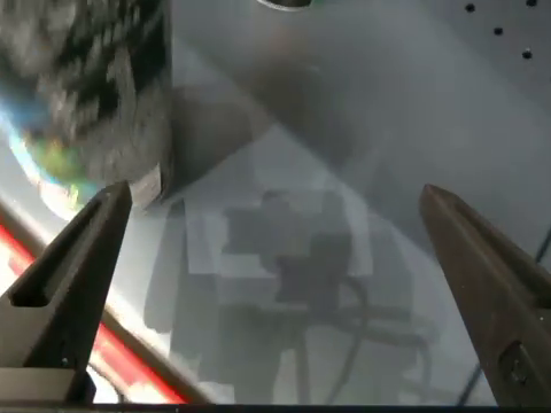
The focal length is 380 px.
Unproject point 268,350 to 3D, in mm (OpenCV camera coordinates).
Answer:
(-4, 71, 185)

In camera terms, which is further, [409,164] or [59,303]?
[409,164]

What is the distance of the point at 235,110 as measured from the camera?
0.222 m

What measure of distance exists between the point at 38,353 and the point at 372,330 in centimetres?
17.0

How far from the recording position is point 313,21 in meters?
0.258

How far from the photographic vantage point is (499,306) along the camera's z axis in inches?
3.49

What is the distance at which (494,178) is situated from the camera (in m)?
0.256

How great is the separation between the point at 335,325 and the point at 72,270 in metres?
0.146

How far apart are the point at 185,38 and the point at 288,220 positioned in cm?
12.9

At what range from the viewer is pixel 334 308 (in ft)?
0.659

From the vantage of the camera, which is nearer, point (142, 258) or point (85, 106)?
point (85, 106)

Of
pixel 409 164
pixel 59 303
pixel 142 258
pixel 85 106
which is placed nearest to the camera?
pixel 59 303

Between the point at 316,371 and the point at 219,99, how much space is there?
0.158 metres

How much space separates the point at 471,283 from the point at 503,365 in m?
0.020

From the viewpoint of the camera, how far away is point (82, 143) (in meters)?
0.110

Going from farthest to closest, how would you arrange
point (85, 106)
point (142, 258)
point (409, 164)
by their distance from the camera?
point (409, 164) → point (142, 258) → point (85, 106)

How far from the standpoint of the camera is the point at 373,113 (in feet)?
0.811

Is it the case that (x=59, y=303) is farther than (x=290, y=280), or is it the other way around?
(x=290, y=280)

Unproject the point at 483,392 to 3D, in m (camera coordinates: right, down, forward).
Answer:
(0.111, 0.100, 0.209)

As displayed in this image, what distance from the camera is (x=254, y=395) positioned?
0.178 m

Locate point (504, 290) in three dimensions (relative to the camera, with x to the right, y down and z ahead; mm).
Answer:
(51, 19, 87)

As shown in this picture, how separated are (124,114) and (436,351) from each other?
19.5 centimetres

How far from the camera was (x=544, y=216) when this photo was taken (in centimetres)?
25.7
